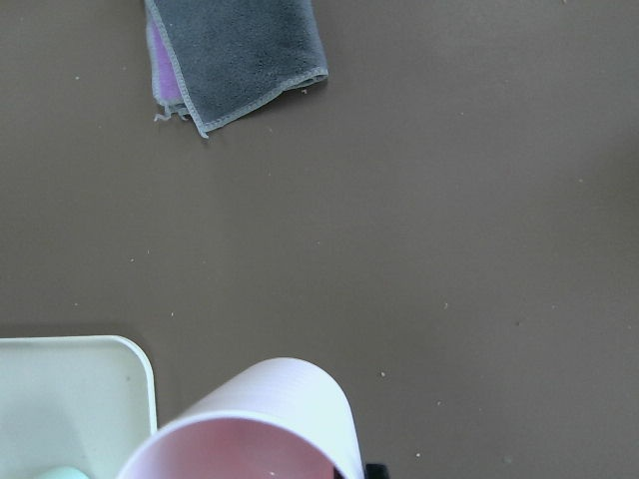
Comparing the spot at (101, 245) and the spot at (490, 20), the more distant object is the spot at (101, 245).
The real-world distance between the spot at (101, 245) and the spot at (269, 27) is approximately 21.1 cm.
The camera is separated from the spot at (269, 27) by 32.7 cm.
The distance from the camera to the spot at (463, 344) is 31.5 cm.
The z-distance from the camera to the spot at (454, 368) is 31.6 cm.
